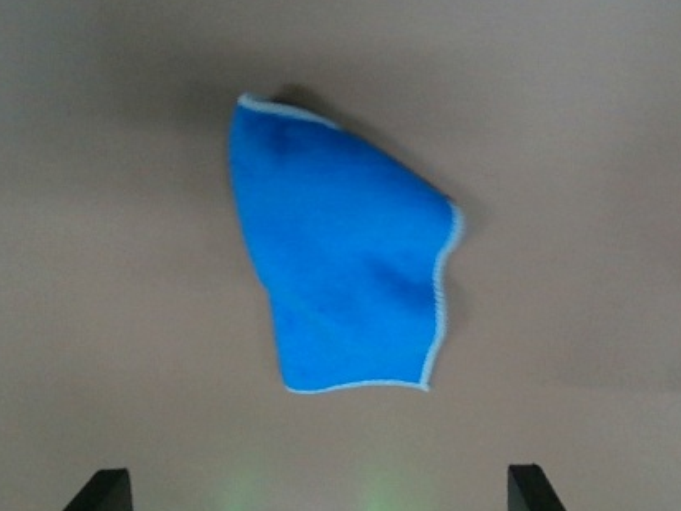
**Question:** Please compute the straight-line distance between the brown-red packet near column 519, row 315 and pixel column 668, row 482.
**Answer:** I can't find the brown-red packet in this picture.

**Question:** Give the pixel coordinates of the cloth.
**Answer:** column 345, row 251

